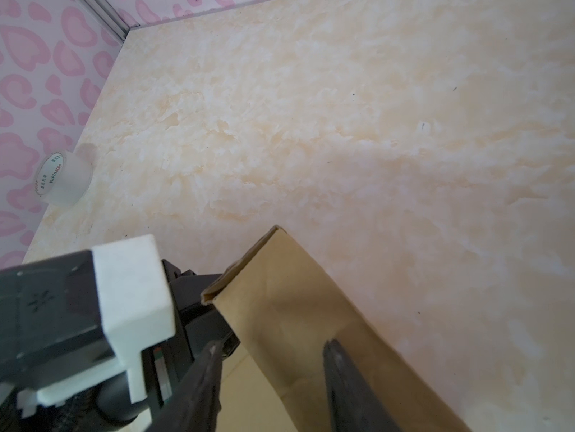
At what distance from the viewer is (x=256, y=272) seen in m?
0.118

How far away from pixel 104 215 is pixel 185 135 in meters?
0.193

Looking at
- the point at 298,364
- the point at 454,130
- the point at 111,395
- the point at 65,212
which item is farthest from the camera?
the point at 65,212

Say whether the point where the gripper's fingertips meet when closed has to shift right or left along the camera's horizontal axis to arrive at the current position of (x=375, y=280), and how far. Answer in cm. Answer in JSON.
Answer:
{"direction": "right", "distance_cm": 9.0}

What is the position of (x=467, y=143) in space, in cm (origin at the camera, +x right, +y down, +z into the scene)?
(17.2, -6.5, 24.6)

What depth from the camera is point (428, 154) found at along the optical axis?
0.254 m

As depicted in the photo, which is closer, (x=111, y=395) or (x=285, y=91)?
(x=111, y=395)

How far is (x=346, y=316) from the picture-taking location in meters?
0.106

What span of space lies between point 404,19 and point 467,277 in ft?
0.949

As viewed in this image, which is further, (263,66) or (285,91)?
(263,66)

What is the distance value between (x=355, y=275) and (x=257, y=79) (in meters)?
0.299

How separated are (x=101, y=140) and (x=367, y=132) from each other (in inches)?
19.75

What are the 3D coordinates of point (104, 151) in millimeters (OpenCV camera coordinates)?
(-361, -119, 450)

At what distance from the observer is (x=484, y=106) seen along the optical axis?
251 mm

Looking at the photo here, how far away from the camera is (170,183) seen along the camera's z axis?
0.364 meters

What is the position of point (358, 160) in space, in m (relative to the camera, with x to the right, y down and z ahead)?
(0.078, -0.057, 0.276)

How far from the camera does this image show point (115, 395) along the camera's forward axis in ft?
0.423

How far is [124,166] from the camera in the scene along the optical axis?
1.364ft

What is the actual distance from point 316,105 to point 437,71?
13.2 centimetres

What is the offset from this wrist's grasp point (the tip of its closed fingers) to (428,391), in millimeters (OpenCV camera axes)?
(61, 12, 2)

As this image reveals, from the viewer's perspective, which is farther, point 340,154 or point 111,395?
point 340,154

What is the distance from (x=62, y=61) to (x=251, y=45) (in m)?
0.467

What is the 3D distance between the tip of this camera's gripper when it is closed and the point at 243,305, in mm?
27

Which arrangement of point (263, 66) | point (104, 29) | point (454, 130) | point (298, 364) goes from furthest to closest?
point (104, 29), point (263, 66), point (454, 130), point (298, 364)

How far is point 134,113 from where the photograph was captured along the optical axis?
0.451 meters

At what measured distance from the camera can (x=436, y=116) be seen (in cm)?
26.2

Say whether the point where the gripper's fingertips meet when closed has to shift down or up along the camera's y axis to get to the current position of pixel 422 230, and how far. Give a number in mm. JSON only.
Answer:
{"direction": "up", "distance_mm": 38}
